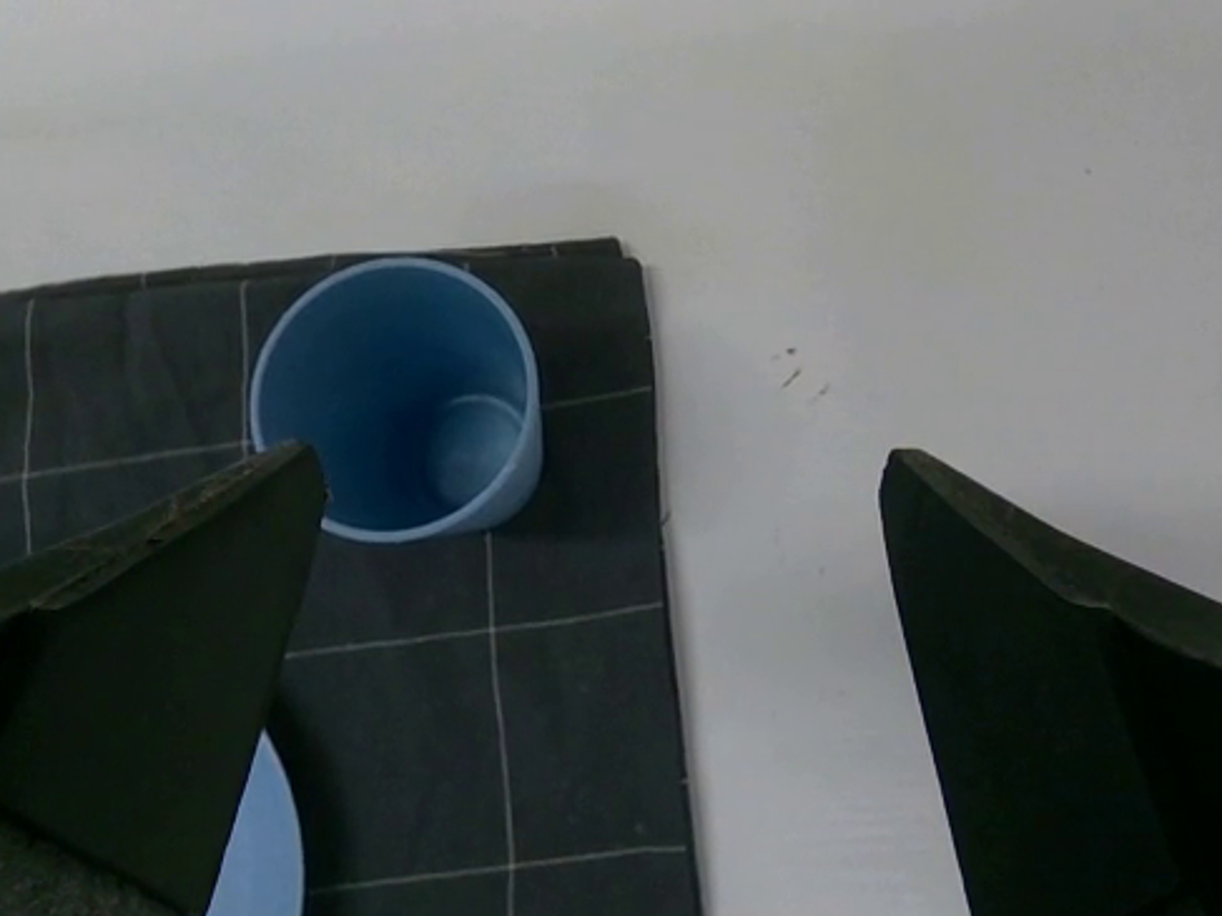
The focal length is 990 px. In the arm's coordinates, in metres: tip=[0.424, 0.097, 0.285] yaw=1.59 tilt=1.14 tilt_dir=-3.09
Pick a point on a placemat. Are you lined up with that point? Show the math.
Placemat: pixel (475, 713)
Where the gripper would land if it went straight down: (667, 562)
Gap right in the picture ≈ -0.076 m
Gap up in the picture ≈ -0.060 m
Picture right, in the arm's axes = (cos(yaw), sin(yaw)) = (cos(1.59), sin(1.59)) = (-0.019, 1.000)
Picture up, in the arm's axes = (-sin(yaw), cos(yaw)) = (-1.000, -0.019)
Move = gap right × picture right + gap up × picture up = -0.076 × (-0.019, 1.000) + (-0.060) × (-1.000, -0.019) = (0.061, -0.075) m
New position = tip + move = (0.424, 0.097) + (0.061, -0.075) = (0.485, 0.022) m
Length of the move = √(0.061² + (-0.075)²) = 0.097 m
Lined up (within 0.02 m)? 0.097 ≥ 0.02, so no
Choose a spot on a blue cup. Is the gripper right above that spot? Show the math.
Blue cup: pixel (397, 370)
Where the gripper would land if it went straight down: (667, 562)
Gap right in the picture ≈ -0.101 m
Gap up in the picture ≈ 0.069 m
Picture right, in the arm's axes = (cos(yaw), sin(yaw)) = (cos(1.59), sin(1.59)) = (-0.019, 1.000)
Picture up, in the arm's axes = (-sin(yaw), cos(yaw)) = (-1.000, -0.019)
Move = gap right × picture right + gap up × picture up = -0.101 × (-0.019, 1.000) + 0.069 × (-1.000, -0.019) = (-0.067, -0.102) m
New position = tip + move = (0.424, 0.097) + (-0.067, -0.102) = (0.357, -0.005) m
Length of the move = √((-0.067)² + (-0.102)²) = 0.122 m
Lined up (within 0.02 m)? 0.122 ≥ 0.02, so no
